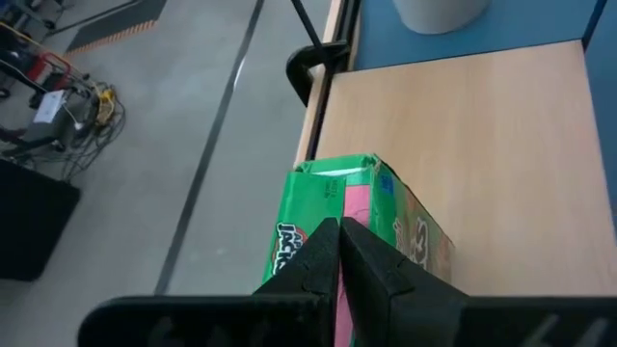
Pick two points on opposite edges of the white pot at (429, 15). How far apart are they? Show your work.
Real span ≈ 7.6 cm
Edge pixels: (400, 16), (476, 16)
Span in the image = 476 - 400 = 76 px
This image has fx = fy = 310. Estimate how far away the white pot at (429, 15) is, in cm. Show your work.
Distance = focal length × real span / span in the image = 310 × 7.6 / 76 = 31.0 cm
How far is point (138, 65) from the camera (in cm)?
240.1
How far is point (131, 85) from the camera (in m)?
2.305
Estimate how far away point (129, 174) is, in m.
1.843
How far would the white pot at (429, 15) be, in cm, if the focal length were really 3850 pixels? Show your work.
Distance = focal length × real span / span in the image = 3850 × 7.6 / 76 = 385.0 cm
